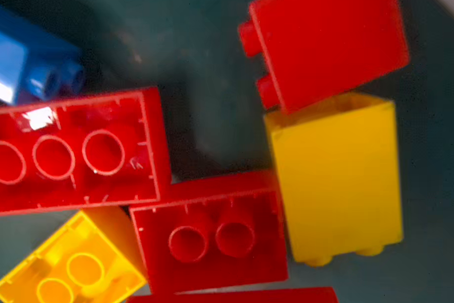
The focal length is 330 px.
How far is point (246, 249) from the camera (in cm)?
11.2
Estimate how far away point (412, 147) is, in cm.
12.0
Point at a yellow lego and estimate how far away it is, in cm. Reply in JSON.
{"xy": [335, 141], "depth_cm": 9.1}
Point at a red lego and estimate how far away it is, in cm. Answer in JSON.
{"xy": [325, 27], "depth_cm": 9.6}
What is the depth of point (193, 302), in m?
0.10
